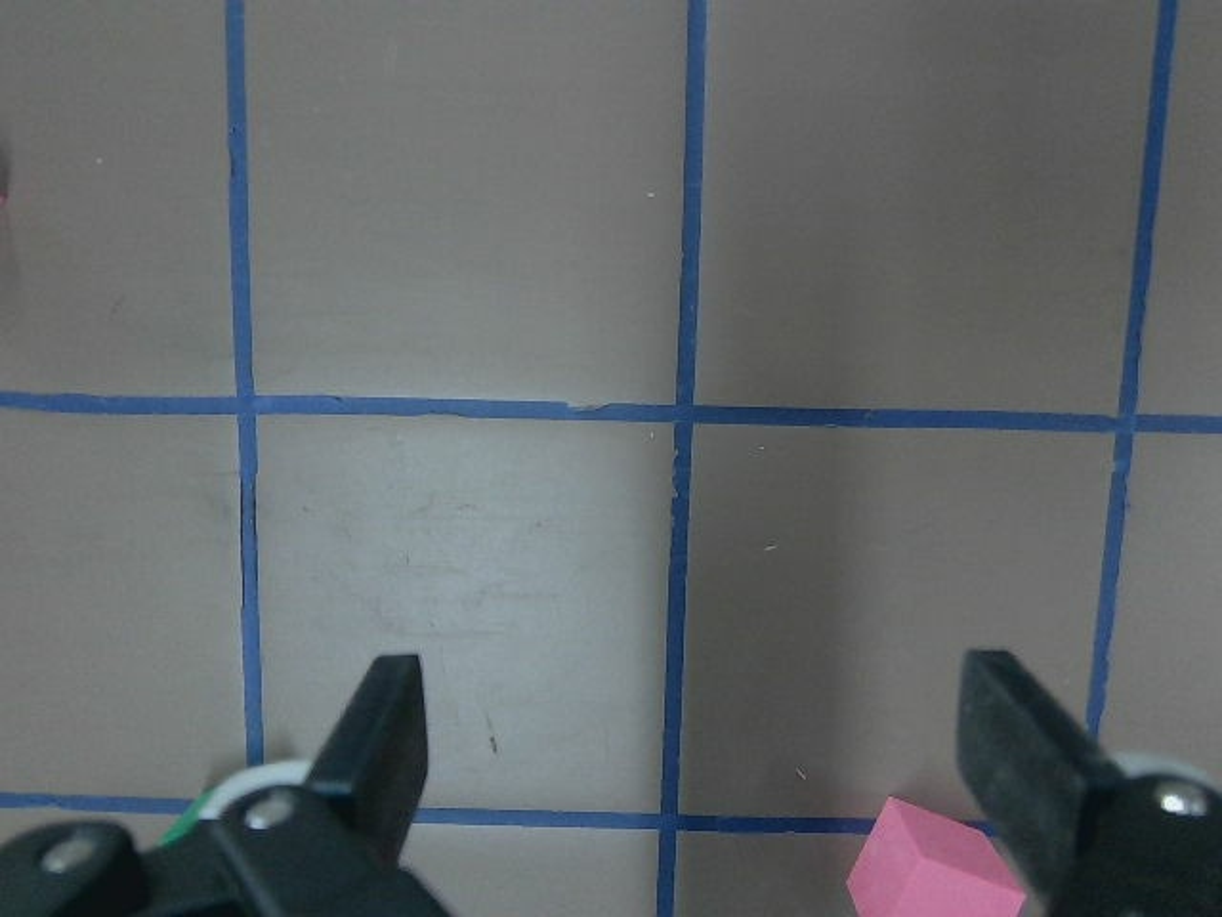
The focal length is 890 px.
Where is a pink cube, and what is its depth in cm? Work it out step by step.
Pixel: (927, 864)
Edge pixels: (860, 857), (999, 857)
Apparent size = 999 - 860 = 139 px
True size ~ 7.3 cm
Distance = focal length * true size / apparent size = 890 * 7.3 / 139 = 46.7 cm
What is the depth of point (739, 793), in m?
0.509
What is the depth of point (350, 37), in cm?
45.5
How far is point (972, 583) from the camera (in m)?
0.491
